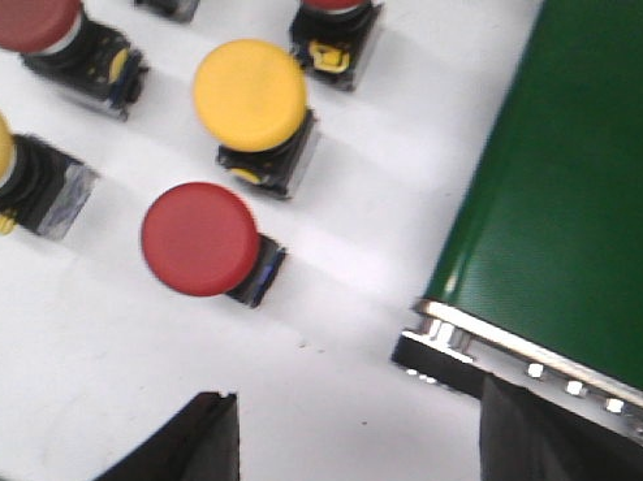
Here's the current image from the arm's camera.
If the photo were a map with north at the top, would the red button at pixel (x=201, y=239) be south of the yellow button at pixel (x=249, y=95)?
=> Yes.
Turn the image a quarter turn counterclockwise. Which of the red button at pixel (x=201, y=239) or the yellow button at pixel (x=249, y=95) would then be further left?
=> The yellow button.
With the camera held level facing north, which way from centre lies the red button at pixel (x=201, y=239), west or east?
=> West.
